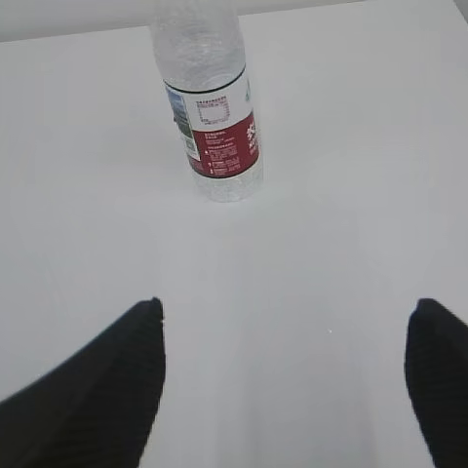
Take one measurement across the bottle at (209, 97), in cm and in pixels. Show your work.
Actual size ≈ 6.0 cm
Endpoints: (170, 105), (250, 90)
Size in pixels = √((250 - 170)² + (105 - 90)²) = 81 px
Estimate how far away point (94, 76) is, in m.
0.547
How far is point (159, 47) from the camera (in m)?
0.322
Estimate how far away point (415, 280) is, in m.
0.374
